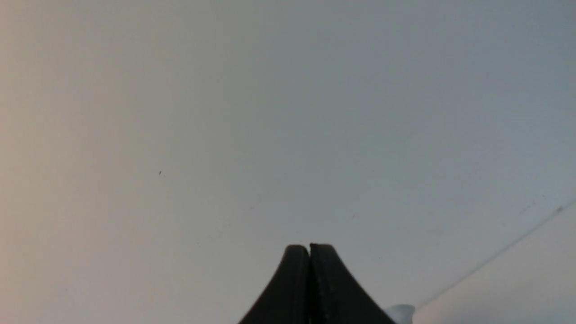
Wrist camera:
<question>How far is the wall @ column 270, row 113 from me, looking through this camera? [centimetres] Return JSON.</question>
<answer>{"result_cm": 51.9}</answer>
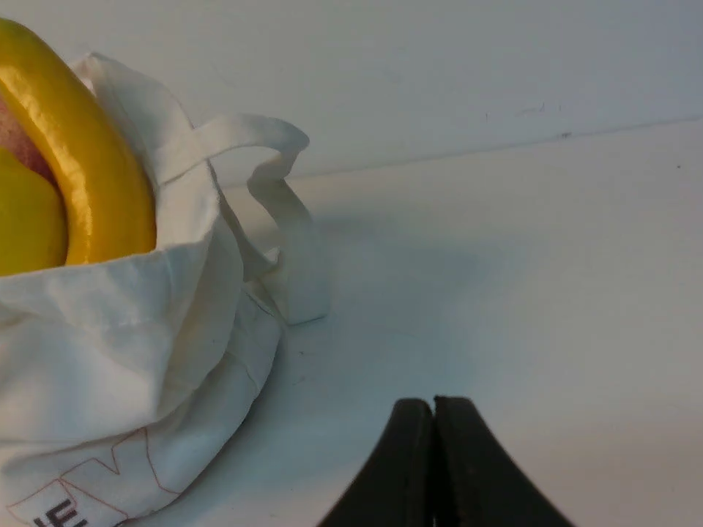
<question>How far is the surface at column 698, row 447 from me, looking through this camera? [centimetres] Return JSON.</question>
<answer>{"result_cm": 9.8}</answer>
